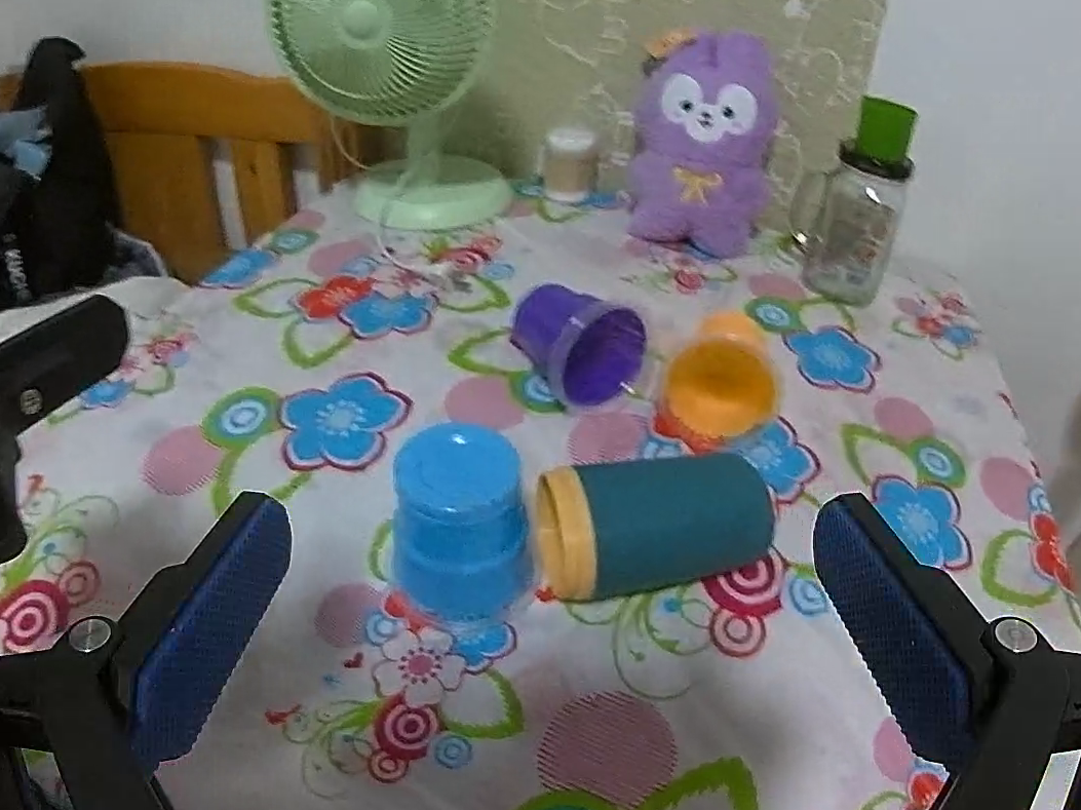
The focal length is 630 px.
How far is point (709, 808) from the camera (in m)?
0.20
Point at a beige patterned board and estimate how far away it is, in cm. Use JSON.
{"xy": [581, 7], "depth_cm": 61.8}
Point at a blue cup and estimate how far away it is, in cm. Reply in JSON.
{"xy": [461, 536], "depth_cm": 24.4}
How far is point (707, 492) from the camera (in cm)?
28.7
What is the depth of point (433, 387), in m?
0.42
